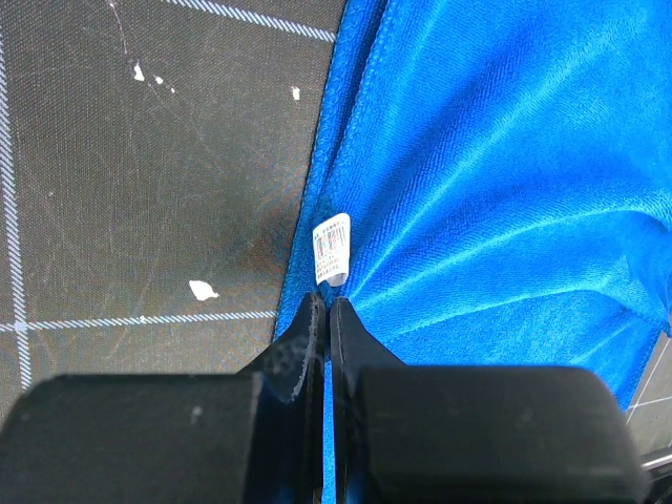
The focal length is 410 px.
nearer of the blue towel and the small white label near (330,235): the small white label
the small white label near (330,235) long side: 1 inch
